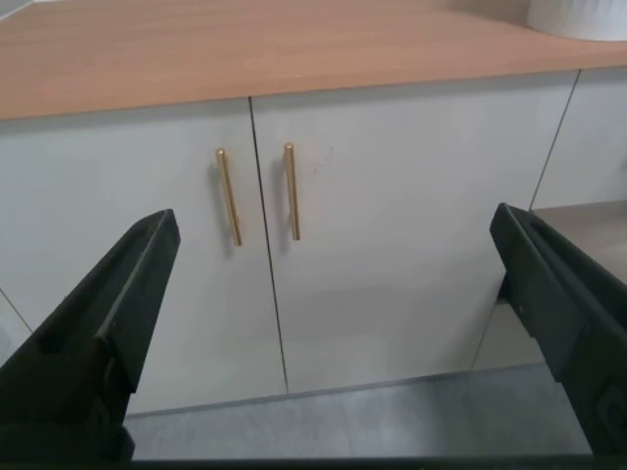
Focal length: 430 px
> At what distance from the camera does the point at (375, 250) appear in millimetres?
659
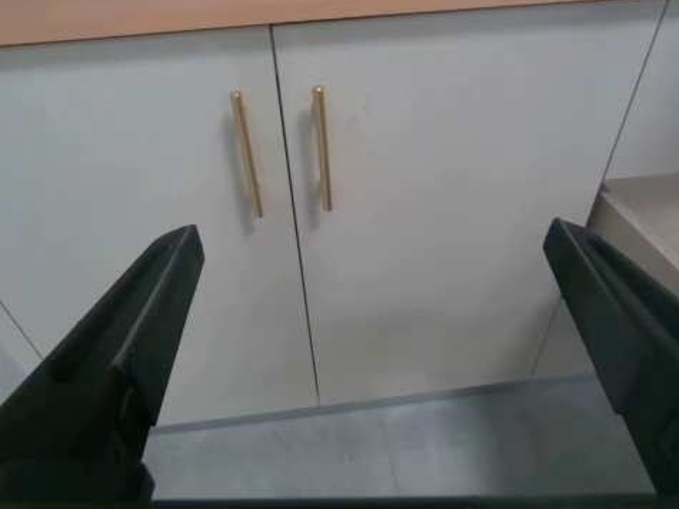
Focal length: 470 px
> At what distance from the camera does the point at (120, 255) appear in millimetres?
563
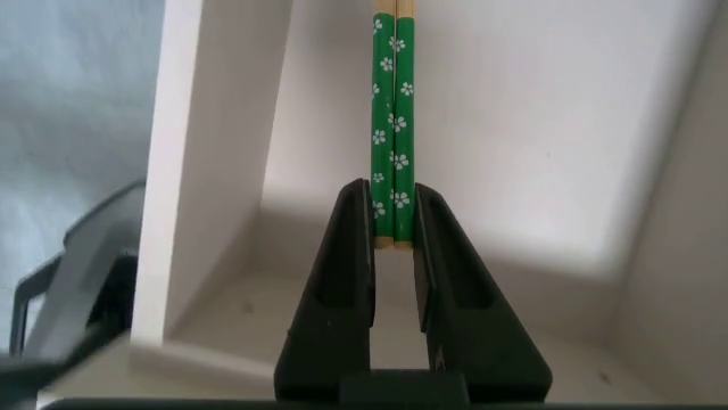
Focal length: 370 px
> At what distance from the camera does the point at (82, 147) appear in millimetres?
727
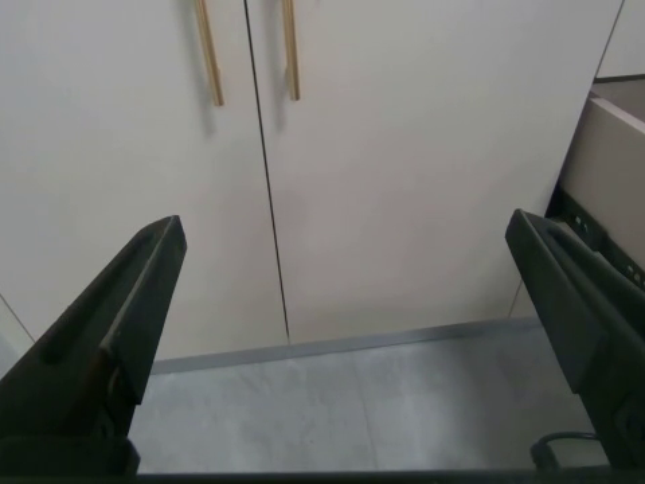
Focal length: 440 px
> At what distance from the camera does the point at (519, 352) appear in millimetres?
876
